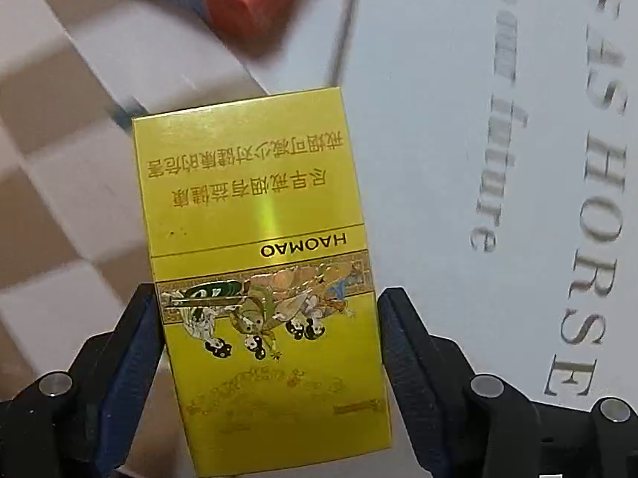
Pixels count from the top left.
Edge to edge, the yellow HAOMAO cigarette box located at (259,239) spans 54 mm.
